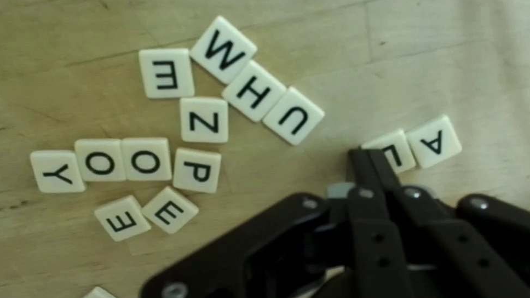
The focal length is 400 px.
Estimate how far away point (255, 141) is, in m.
0.17
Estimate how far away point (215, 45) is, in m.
0.15
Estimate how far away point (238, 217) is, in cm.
18.6
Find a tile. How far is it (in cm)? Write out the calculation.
Pixel: (223, 51)
Edge pixels: (203, 34), (243, 67)
Apparent size = sqrt((243 - 203)^2 + (67 - 34)^2) = 52 px
Actual size: about 1.9 cm
Depth = focal length * actual size / apparent size = 400 * 1.9 / 52 = 14.6 cm
